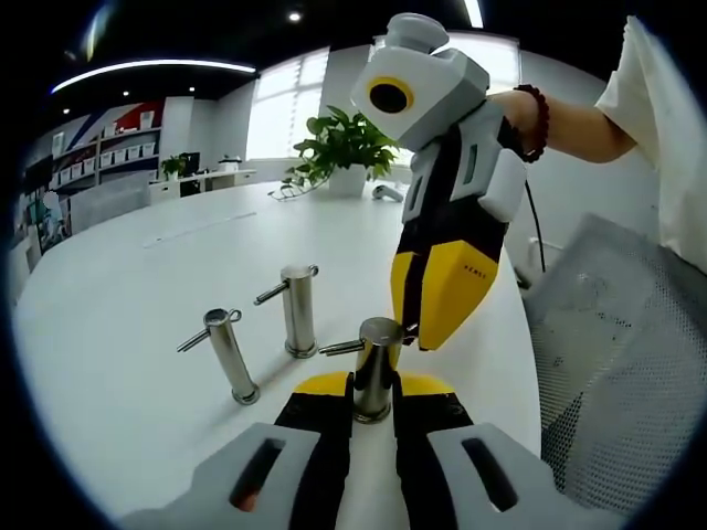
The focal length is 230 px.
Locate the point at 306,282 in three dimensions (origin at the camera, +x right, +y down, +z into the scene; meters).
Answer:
(-0.038, 0.008, 0.135)

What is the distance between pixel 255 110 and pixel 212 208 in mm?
3893

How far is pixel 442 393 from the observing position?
0.283 feet

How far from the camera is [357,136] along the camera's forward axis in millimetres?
720

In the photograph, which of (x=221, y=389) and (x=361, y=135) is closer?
(x=221, y=389)

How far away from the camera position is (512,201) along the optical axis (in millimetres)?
85

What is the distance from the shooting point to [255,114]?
119.52 inches

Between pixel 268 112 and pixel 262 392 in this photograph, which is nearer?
pixel 262 392

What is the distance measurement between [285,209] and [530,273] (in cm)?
144.0

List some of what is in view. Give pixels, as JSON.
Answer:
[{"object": "cotter pin", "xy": [340, 347]}]

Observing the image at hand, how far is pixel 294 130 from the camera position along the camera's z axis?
111.52 inches

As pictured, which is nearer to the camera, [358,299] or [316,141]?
[358,299]

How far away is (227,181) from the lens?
262.8 cm

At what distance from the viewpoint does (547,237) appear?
185.3 centimetres

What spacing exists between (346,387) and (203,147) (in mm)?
5719

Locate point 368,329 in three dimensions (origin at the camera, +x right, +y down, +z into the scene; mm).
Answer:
(-1, 25, 95)

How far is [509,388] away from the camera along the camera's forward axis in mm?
138

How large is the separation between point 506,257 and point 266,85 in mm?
4402
